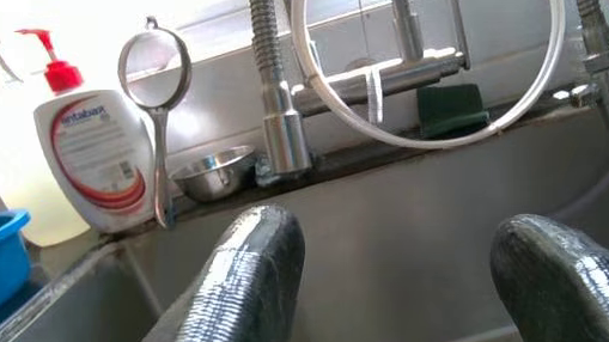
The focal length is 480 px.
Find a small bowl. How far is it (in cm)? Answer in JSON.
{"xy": [218, 175], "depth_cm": 45.6}
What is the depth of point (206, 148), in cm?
49.2
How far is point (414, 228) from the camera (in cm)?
47.4
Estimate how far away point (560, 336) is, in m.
0.074
